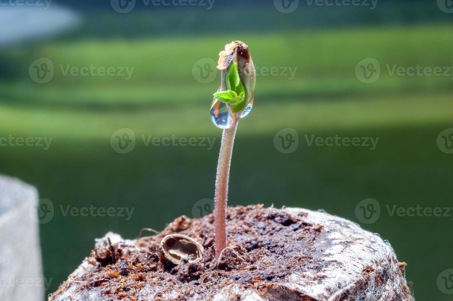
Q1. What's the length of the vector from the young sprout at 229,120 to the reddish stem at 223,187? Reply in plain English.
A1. The distance separating the young sprout at 229,120 and the reddish stem at 223,187 is roughly 0.8 cm.

